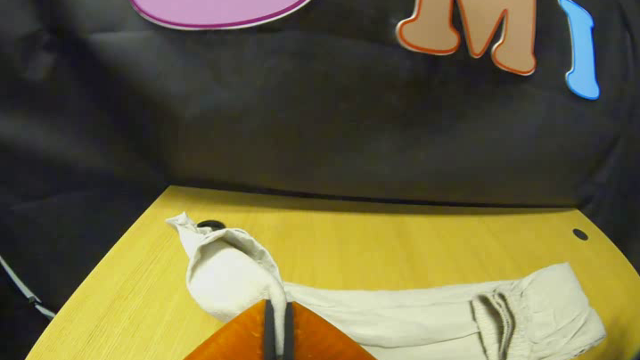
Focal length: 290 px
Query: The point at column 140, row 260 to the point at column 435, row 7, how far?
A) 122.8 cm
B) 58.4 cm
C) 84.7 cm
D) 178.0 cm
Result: B)
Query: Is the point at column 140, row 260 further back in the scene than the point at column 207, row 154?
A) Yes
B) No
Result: B)
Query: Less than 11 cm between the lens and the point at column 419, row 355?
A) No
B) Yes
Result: A)
